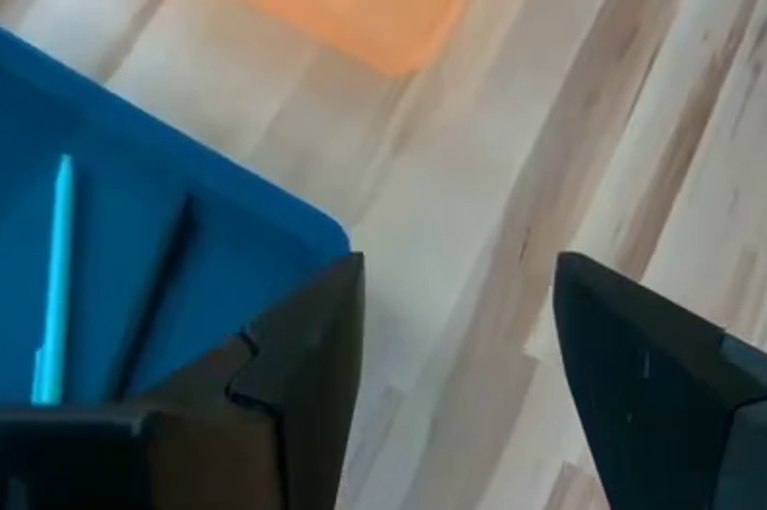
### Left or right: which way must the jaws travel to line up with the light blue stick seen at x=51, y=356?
Left.

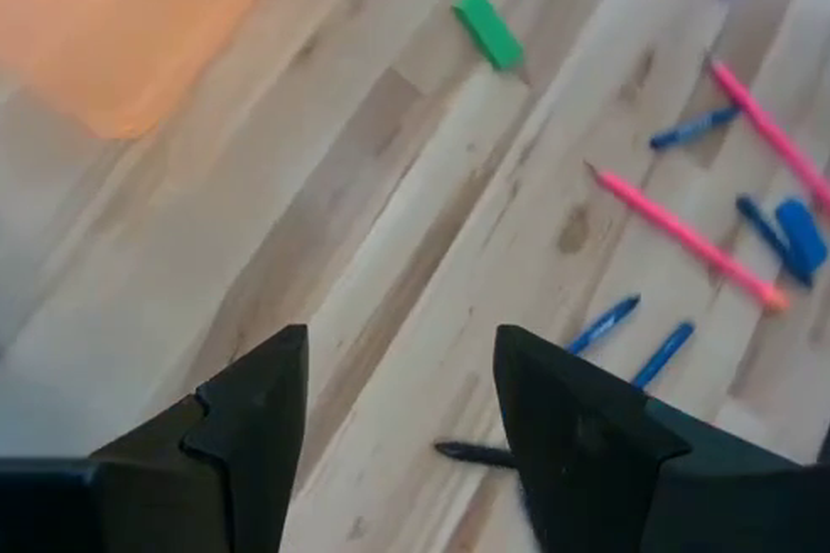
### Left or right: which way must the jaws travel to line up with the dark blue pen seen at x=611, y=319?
Right.

